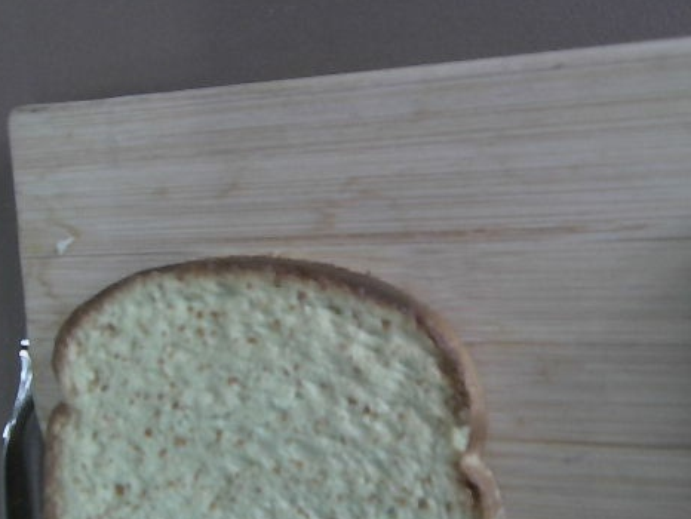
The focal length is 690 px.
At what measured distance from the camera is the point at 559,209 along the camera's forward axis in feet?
0.493

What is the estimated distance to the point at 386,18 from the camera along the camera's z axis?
17.6 centimetres

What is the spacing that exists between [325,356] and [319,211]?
0.121 ft

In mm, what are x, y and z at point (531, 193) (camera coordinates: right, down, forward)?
(41, -15, 152)

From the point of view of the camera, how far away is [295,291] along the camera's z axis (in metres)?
0.150

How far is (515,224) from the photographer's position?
6.03 inches

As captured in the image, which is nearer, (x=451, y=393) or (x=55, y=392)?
(x=451, y=393)

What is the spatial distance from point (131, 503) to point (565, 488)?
102mm

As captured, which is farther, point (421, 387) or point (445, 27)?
point (445, 27)

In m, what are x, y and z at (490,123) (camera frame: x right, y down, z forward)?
(0.033, -0.031, 0.154)

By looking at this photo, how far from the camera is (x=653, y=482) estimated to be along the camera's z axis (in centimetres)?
14.8

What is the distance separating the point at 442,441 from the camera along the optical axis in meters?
0.145

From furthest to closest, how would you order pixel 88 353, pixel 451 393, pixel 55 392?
pixel 55 392 → pixel 88 353 → pixel 451 393

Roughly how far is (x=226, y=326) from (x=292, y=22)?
84 mm

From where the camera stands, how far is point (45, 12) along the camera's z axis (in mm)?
205

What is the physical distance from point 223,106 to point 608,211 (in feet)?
0.311

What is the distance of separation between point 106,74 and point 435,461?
142 mm

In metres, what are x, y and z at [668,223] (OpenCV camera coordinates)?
(0.068, -0.008, 0.144)

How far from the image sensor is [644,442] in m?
0.148

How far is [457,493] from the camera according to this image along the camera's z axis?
0.480ft

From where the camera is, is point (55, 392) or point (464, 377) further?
point (55, 392)

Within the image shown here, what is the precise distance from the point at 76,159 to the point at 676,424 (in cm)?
16.1

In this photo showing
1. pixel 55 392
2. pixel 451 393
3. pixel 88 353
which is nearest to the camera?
pixel 451 393
